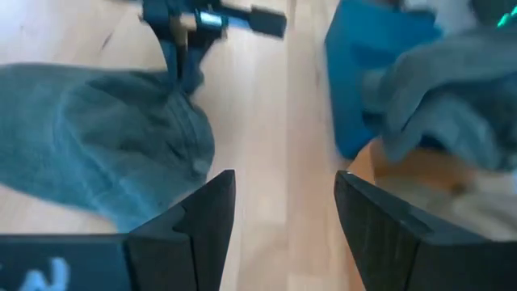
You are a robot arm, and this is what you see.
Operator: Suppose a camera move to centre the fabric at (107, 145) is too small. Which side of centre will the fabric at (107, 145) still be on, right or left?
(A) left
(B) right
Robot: (A)
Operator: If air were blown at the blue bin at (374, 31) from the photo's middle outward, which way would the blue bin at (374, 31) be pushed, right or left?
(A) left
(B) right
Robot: (B)
